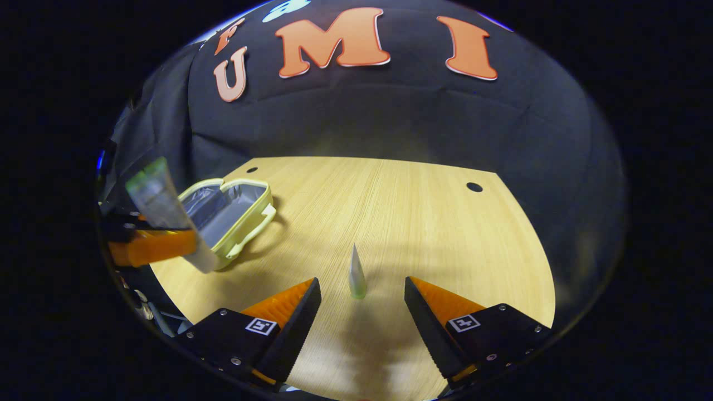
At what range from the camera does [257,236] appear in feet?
1.180

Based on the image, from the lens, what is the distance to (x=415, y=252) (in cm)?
30.6

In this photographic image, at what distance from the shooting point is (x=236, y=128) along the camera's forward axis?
61.9 centimetres

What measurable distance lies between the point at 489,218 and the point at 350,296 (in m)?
0.372

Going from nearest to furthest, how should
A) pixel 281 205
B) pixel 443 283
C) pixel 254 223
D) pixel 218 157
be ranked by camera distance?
pixel 443 283 → pixel 254 223 → pixel 281 205 → pixel 218 157

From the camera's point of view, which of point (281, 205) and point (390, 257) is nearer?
point (390, 257)

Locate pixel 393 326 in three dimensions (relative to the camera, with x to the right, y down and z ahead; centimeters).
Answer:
(5.2, 19.7, 19.7)

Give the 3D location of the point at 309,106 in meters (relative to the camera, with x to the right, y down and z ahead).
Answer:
(-0.164, -0.388, 0.509)

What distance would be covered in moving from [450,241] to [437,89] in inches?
18.20

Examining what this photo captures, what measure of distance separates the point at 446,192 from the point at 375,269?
30.9 cm

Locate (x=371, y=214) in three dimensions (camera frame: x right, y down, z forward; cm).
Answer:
(3.2, 2.3, 40.0)

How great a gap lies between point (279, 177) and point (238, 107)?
0.444 metres

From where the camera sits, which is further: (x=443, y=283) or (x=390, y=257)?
(x=390, y=257)

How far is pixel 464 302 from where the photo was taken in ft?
0.292

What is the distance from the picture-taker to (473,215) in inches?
14.36

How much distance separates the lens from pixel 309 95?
475mm

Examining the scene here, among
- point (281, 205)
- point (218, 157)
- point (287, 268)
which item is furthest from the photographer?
point (218, 157)

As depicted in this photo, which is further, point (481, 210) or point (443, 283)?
point (481, 210)

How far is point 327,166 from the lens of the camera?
616 mm

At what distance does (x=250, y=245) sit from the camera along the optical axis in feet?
1.110

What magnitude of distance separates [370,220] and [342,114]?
1.331ft

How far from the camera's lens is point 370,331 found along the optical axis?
19.5 centimetres

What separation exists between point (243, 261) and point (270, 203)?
0.177m
